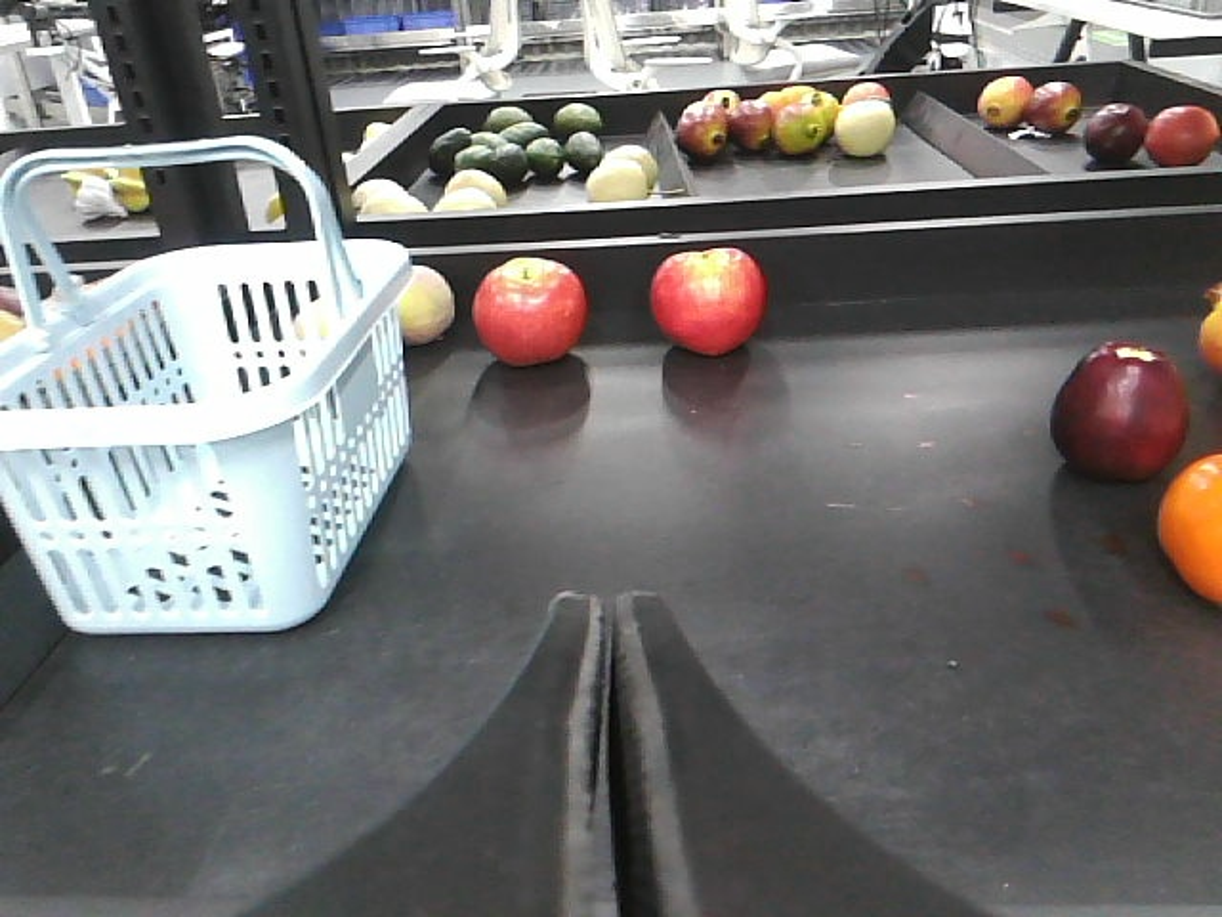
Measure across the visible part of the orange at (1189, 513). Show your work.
Physical span ≈ 6.3 cm
Endpoints: (1189, 467), (1189, 585)
Span in pixels = 585 − 467 = 118 px
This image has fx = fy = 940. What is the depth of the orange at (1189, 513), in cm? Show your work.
Depth = focal length × physical span / span in pixels = 940 × 6.3 / 118 = 50.2 cm
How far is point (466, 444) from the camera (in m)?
0.72
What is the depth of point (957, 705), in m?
0.45
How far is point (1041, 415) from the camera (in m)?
0.70
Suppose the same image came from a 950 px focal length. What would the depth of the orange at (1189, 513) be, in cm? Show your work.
Depth = focal length × physical span / span in pixels = 950 × 6.3 / 118 = 50.7 cm
